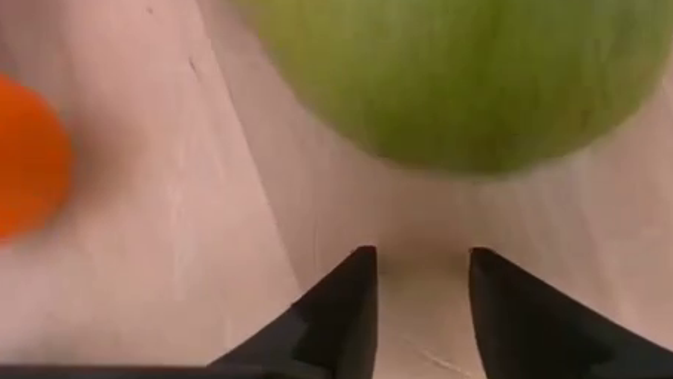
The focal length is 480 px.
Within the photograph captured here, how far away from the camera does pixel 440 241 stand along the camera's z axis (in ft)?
0.354

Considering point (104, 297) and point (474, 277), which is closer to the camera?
point (474, 277)

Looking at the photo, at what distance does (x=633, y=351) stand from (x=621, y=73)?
66 millimetres

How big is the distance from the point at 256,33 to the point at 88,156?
5.0 cm

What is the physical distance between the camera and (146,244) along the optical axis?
0.388 ft

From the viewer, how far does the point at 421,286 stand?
4.28 inches

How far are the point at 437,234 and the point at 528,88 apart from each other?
37 mm

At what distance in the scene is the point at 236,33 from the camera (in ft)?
0.377

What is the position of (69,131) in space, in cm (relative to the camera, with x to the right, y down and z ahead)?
(-6.4, -1.4, 12.1)

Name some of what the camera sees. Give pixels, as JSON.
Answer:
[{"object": "smooth green pear", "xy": [452, 24]}]

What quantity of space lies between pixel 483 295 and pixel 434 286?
1.6 centimetres

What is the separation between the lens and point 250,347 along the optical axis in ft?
0.215

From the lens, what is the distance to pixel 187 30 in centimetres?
11.7

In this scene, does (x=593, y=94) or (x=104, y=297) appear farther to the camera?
(x=104, y=297)

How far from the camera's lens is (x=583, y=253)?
0.103m

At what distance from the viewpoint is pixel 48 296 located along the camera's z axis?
12.2cm

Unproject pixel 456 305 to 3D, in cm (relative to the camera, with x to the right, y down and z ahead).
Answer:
(2.8, 2.6, 10.7)
